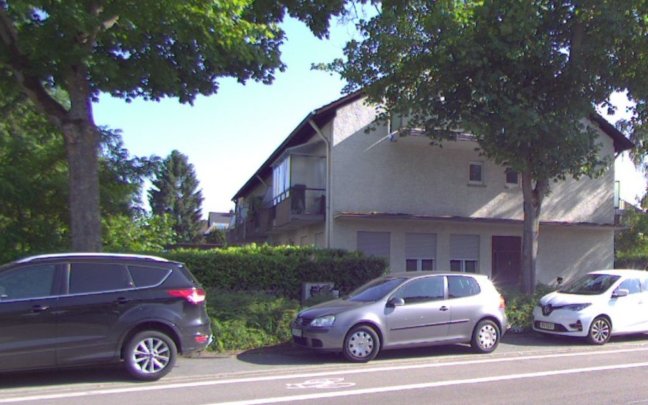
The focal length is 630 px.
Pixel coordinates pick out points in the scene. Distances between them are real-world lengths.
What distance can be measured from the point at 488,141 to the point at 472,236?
31.3ft

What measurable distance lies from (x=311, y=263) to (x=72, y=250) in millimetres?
7748

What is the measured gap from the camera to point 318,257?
1733 cm

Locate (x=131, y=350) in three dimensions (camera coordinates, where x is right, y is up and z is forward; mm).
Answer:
(-2665, -2021, 9323)

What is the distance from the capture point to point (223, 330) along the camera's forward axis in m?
11.9

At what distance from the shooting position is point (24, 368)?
9.84m

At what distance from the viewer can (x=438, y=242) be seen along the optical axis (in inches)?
913

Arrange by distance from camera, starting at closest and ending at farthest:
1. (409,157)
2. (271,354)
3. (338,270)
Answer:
(271,354)
(338,270)
(409,157)

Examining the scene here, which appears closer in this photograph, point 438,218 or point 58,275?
point 58,275

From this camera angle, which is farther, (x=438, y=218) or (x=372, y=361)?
(x=438, y=218)

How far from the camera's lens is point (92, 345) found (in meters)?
8.98

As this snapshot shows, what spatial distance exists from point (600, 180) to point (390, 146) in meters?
9.32

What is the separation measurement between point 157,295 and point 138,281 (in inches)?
12.7

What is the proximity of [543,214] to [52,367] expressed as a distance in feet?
63.2

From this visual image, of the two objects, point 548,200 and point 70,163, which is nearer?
point 70,163

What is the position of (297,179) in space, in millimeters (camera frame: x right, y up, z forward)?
(-865, 783, 23628)

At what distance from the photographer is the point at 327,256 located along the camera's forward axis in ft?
57.2

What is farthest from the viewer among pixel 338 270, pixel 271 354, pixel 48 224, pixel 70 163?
pixel 338 270

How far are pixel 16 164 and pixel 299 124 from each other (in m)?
10.8

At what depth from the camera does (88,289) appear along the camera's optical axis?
9.09m

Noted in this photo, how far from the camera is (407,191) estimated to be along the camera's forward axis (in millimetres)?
23111

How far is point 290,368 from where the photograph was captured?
9.62 meters

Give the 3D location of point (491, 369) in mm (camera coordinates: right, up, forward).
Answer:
(2423, -2323, 8784)
